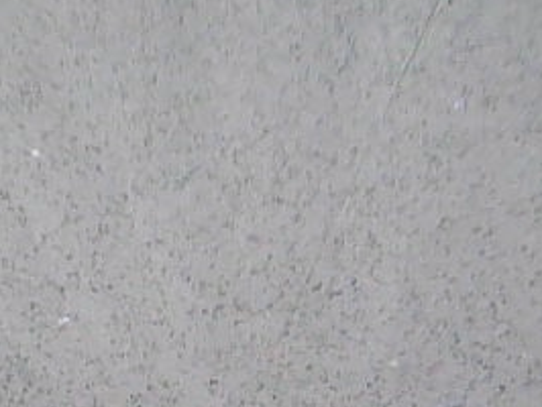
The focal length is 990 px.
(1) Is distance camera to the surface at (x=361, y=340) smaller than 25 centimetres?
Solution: no
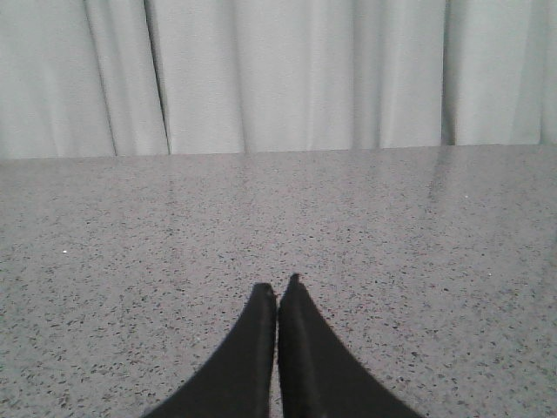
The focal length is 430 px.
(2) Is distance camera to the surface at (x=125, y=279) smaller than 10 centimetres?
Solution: no
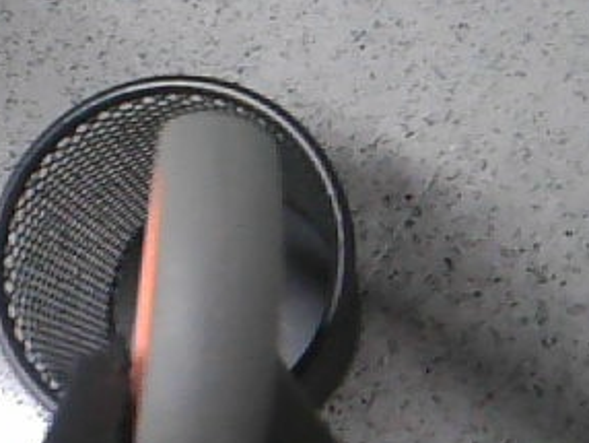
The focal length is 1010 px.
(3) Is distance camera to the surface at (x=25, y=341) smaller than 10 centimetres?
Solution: no
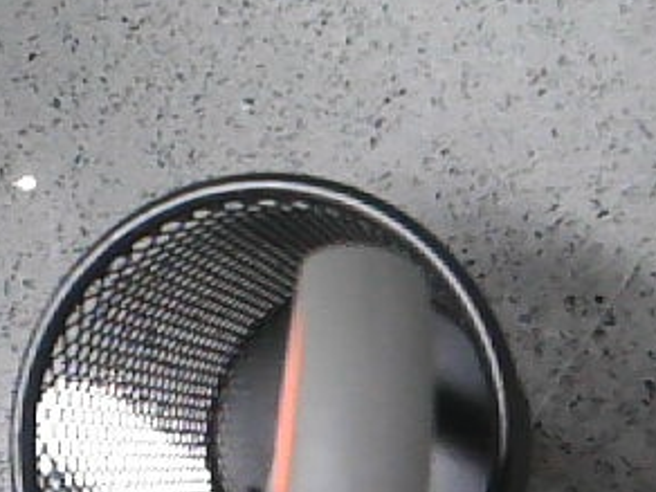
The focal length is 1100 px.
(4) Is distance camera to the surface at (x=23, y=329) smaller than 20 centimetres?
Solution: no
